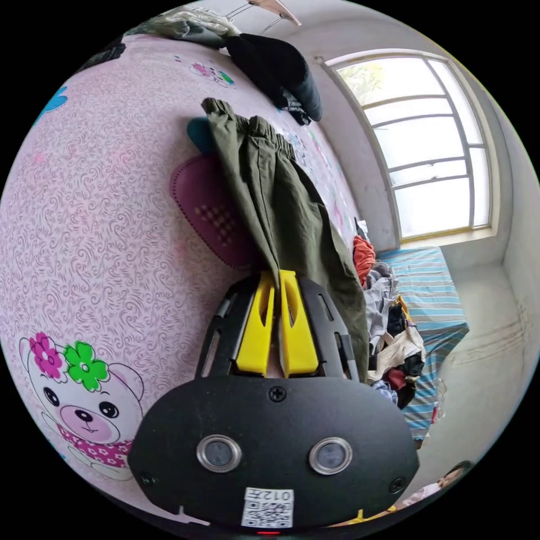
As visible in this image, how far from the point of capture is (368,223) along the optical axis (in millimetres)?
1820

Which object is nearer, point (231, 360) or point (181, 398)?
point (181, 398)

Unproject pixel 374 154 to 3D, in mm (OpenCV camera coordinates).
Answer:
(1192, -1390, 1283)

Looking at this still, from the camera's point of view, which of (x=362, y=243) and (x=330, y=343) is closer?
(x=330, y=343)

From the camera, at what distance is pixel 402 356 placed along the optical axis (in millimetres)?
737

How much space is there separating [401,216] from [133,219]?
2.576m

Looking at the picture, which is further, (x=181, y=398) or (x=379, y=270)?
(x=379, y=270)

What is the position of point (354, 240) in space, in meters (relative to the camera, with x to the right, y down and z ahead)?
(0.496, -0.205, 0.858)

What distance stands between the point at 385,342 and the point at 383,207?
168.5 cm

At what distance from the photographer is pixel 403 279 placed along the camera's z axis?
145.4 cm

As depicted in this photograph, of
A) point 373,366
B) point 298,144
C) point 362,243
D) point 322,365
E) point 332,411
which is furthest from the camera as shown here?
point 362,243

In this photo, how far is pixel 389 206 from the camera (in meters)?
1.586

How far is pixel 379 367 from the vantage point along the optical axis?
2.274 ft

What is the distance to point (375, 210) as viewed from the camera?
1691 millimetres

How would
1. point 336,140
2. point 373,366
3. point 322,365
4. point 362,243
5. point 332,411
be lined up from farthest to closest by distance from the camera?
1. point 336,140
2. point 362,243
3. point 373,366
4. point 322,365
5. point 332,411

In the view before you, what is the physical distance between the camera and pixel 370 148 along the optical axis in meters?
1.261

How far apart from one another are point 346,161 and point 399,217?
1021 mm

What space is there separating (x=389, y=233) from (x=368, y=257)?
162.4cm

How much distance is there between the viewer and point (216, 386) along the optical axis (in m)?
0.048

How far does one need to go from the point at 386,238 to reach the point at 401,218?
37.0 centimetres

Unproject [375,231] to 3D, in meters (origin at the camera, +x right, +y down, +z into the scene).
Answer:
(1.417, -0.590, 1.845)

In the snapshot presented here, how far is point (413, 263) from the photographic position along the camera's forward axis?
1.517 m

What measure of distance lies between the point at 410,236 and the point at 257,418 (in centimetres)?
272.3
